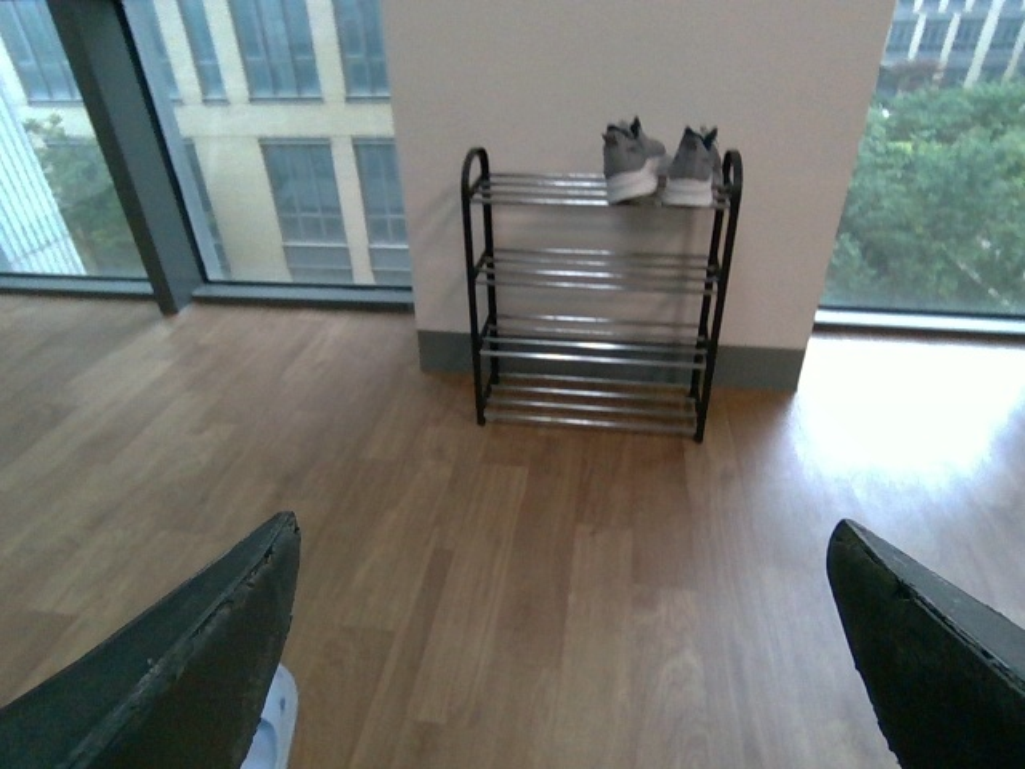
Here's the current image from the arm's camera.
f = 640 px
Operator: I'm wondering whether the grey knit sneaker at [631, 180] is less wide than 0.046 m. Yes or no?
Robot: no
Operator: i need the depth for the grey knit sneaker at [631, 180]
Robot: 1.055 m
